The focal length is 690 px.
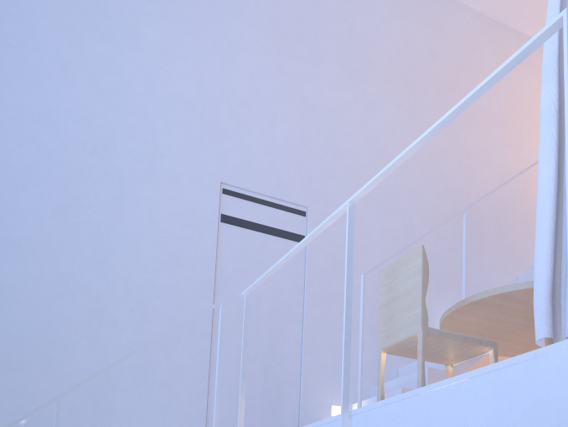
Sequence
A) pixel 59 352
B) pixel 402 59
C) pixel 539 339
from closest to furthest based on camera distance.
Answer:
1. pixel 539 339
2. pixel 59 352
3. pixel 402 59

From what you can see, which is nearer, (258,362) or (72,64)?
(258,362)

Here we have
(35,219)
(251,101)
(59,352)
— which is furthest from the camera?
(251,101)

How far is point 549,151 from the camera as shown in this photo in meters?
1.27

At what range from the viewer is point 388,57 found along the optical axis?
11.4 feet

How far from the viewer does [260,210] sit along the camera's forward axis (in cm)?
288

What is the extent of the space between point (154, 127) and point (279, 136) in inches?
20.1

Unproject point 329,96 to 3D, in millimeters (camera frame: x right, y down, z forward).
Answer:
(199, -463, 3240)

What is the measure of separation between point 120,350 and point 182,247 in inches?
18.3

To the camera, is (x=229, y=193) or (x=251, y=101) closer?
(x=229, y=193)

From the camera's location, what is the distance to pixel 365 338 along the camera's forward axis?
2842 mm

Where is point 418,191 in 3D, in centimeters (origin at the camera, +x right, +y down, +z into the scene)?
(60, -9, 326)

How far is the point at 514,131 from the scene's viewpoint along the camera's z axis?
145 inches

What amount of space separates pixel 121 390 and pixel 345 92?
1650mm

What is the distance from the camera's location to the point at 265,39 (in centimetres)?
320

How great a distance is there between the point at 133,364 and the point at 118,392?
113 mm

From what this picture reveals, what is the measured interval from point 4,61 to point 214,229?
2.81ft

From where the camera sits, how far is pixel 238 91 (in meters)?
3.04

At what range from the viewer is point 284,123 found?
308cm

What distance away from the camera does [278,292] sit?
276 centimetres

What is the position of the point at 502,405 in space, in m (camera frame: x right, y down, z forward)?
(0.34, 0.29, 1.04)

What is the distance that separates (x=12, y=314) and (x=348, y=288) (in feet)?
4.16

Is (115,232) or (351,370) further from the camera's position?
(351,370)
